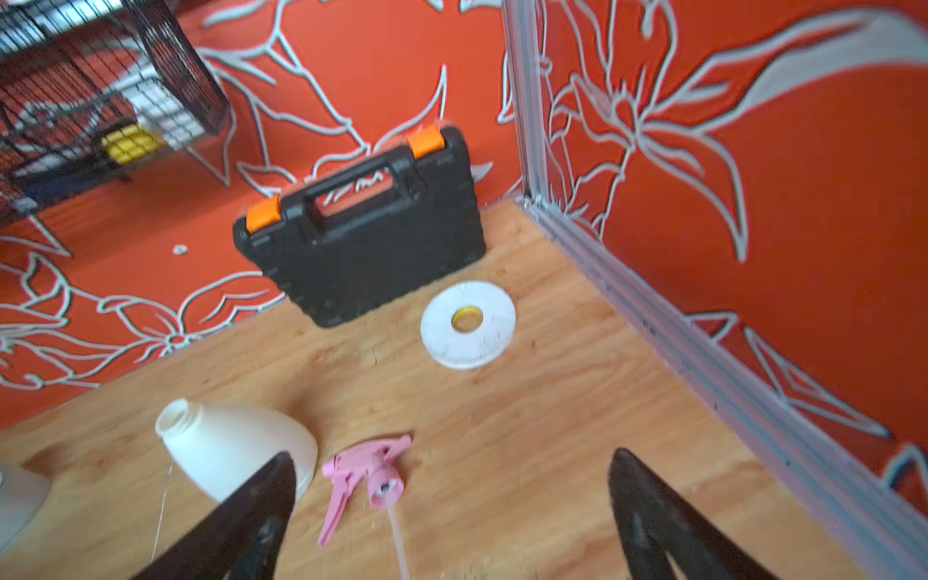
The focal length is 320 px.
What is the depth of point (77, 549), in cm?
35.6
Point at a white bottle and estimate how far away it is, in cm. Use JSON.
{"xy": [224, 440], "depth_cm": 26.2}
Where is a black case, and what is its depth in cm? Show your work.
Pixel: (346, 260)
Edge pixels: (271, 279), (473, 184)
Size in the image = sqrt((473 - 271)^2 + (279 - 184)^2) = 223 px
True size ≈ 25.7 cm
Distance from the camera = focal length * true size / size in the image = 320 * 25.7 / 223 = 36.9 cm
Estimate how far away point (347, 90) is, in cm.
45.0
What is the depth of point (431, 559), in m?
0.264
